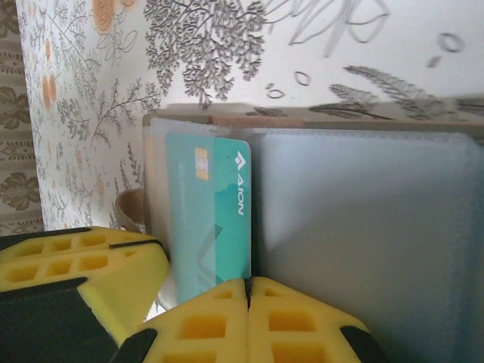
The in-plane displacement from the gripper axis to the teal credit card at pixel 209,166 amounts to 1.3cm left and 3.4cm up.
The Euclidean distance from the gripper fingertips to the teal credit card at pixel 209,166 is 4.3cm.
